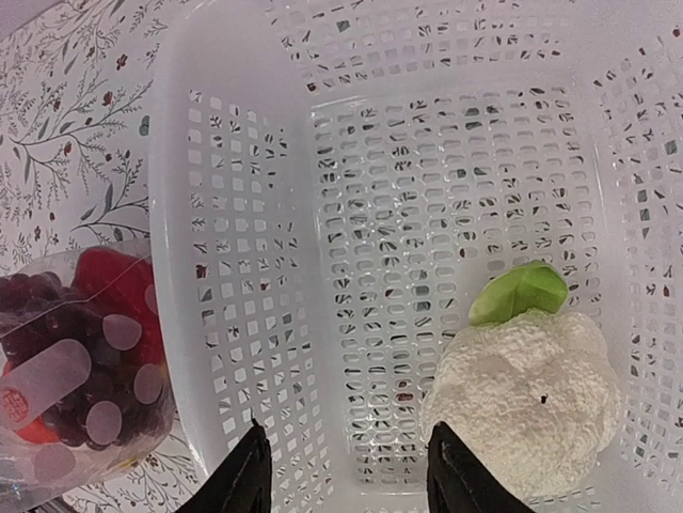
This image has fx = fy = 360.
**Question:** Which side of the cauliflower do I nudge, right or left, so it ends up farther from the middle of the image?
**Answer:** left

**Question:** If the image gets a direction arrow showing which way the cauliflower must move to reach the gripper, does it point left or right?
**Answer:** left

